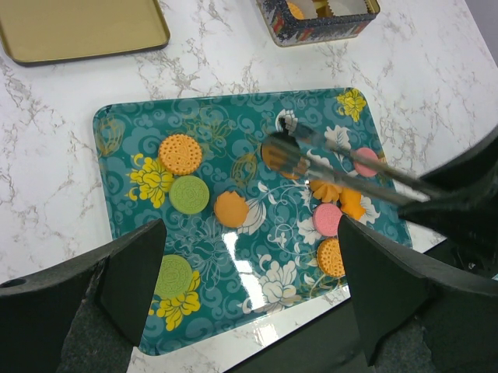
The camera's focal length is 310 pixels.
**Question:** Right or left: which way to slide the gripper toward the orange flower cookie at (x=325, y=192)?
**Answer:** Right.

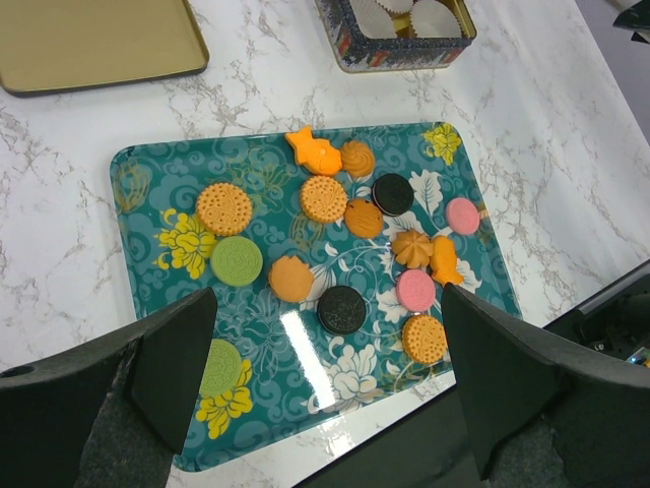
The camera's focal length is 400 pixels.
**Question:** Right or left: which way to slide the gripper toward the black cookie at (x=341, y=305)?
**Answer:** Right.

